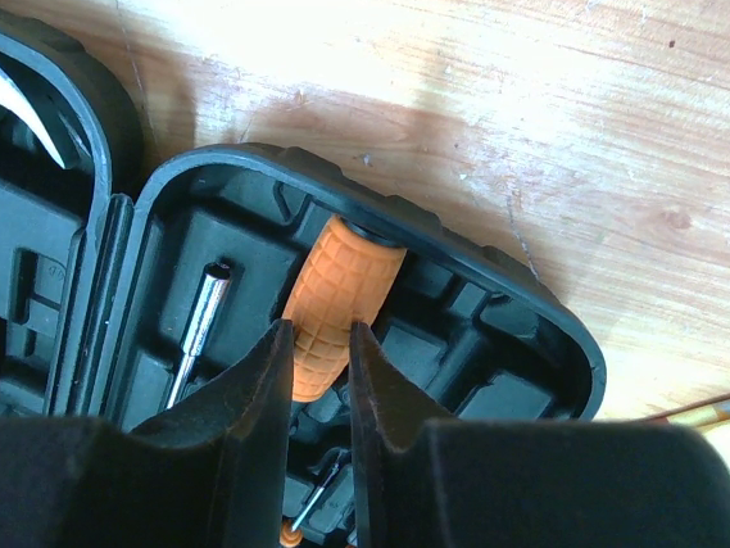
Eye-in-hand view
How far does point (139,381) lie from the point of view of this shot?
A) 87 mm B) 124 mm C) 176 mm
C)
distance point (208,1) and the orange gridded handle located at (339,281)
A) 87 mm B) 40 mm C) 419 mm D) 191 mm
A)
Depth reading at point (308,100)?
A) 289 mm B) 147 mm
B)
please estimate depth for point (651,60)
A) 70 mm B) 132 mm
B)
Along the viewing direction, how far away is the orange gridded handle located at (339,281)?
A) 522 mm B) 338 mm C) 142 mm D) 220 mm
C)
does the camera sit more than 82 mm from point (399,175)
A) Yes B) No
A)
